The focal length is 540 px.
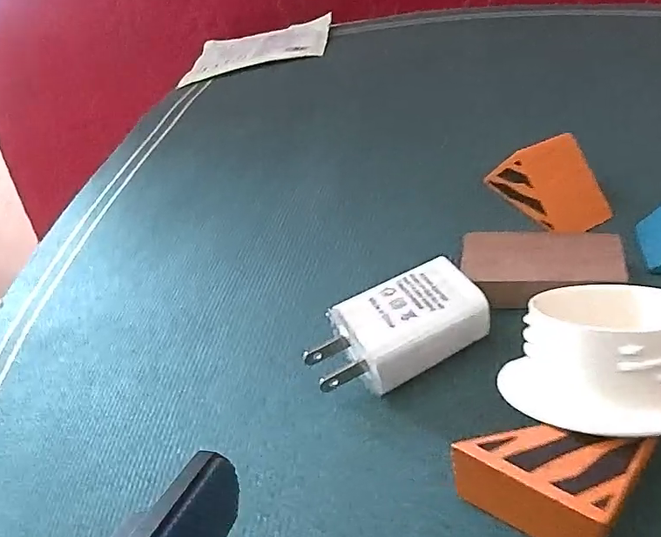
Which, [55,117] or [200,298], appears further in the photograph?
[55,117]

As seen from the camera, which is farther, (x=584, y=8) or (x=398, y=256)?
(x=584, y=8)

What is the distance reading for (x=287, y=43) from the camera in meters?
0.492

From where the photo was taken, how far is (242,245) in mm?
255

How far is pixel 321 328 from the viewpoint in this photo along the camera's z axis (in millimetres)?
200

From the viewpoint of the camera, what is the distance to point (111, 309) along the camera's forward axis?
9.65 inches

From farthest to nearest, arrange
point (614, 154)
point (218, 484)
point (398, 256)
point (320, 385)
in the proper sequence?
point (614, 154) → point (398, 256) → point (320, 385) → point (218, 484)

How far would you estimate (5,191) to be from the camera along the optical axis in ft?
4.306

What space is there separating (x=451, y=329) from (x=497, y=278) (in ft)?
0.095

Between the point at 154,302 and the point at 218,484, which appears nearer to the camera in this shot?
the point at 218,484

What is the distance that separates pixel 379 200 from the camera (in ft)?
0.839

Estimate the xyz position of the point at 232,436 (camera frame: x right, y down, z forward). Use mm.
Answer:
(-35, 55, 172)

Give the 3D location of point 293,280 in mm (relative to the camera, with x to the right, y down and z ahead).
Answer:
(-16, 5, 226)

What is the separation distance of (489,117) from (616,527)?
245 mm

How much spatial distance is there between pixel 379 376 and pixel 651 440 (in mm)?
81

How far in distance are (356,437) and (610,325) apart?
84mm

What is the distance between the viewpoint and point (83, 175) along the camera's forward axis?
73.8cm

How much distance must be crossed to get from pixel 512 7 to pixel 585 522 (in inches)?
20.42

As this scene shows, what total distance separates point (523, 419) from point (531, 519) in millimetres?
40

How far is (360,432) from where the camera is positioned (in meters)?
0.160

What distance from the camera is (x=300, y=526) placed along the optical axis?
0.462 ft

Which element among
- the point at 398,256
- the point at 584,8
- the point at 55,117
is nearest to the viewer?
the point at 398,256

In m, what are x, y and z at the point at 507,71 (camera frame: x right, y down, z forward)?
(0.120, -0.143, 0.350)
